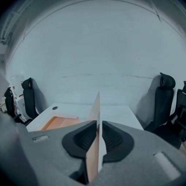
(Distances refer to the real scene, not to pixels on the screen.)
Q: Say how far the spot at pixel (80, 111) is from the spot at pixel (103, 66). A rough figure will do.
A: ~0.48 meters
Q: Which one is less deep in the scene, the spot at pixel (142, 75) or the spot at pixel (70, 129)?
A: That would be the spot at pixel (70, 129).
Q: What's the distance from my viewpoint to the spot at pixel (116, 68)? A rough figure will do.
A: Depth: 0.44 meters.
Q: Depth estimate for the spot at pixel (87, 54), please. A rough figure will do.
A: It's about 0.44 meters away.
